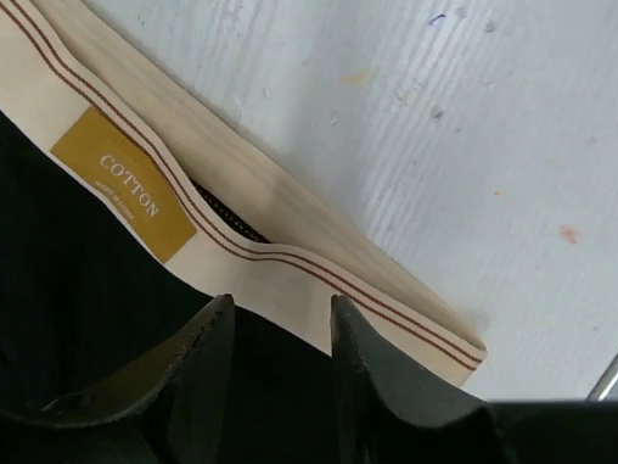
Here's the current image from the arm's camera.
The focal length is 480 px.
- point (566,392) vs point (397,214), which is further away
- Of point (566,392) and point (397,214), the one farther from the camera is point (566,392).
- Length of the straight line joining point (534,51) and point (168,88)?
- In the real scene, point (534,51) and point (168,88) are separated by 12.5 cm, point to point.
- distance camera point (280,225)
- The range from the camera to point (280,225) is 18.2 cm.
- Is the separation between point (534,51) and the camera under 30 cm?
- yes
